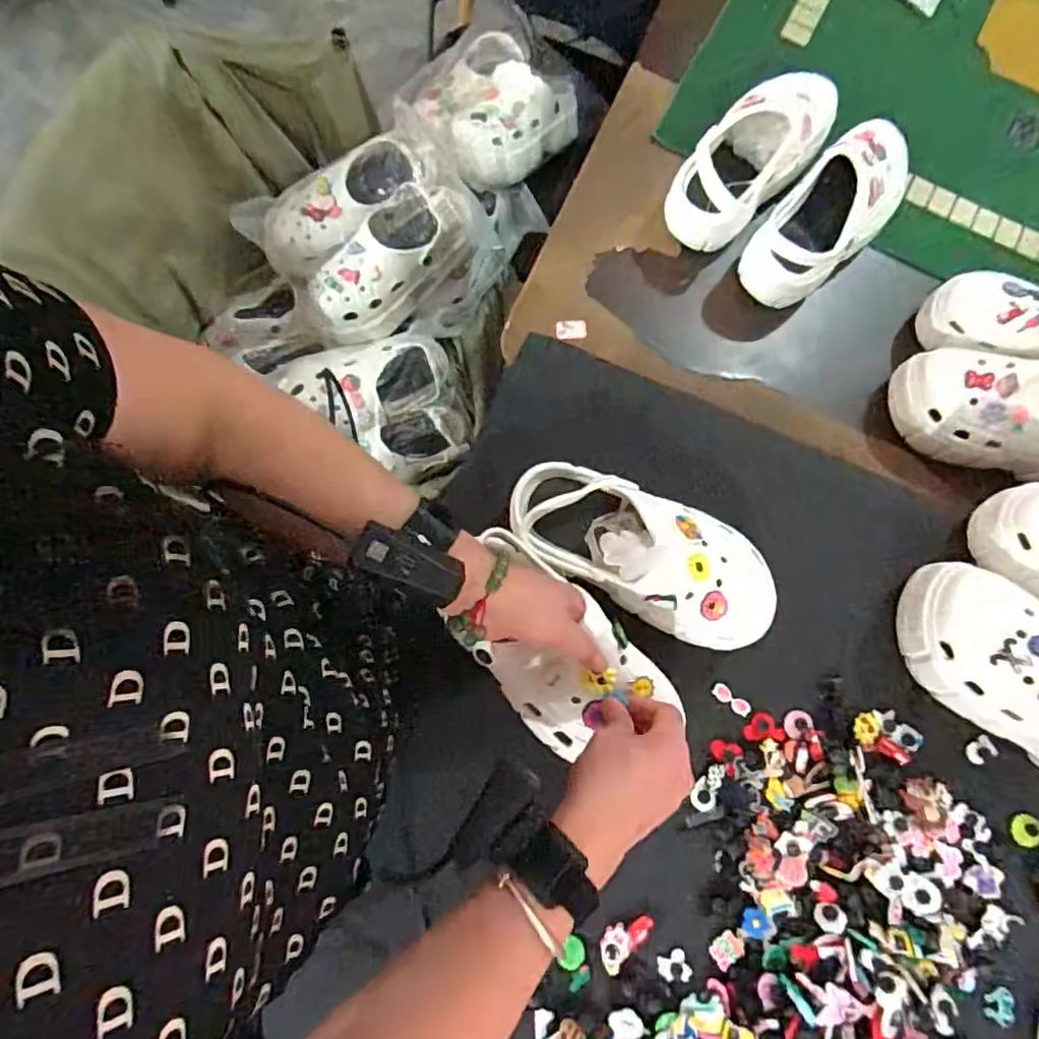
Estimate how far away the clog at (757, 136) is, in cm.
74.4
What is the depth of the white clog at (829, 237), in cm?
73.8
